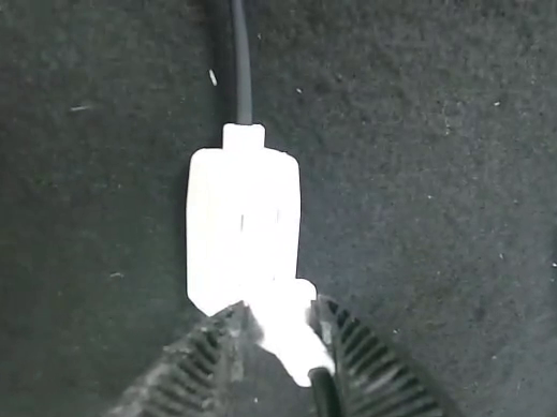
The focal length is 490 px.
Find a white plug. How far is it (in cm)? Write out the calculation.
Position in the image: (244, 184)
Edge pixels: (187, 220), (298, 220)
Apparent span = 298 - 187 = 111 px
Physical span ~ 3.4 cm
Distance = focal length * physical span / apparent span = 490 * 3.4 / 111 = 15.0 cm
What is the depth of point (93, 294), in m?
0.154
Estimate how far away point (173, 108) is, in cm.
14.1
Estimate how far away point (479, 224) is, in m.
0.164
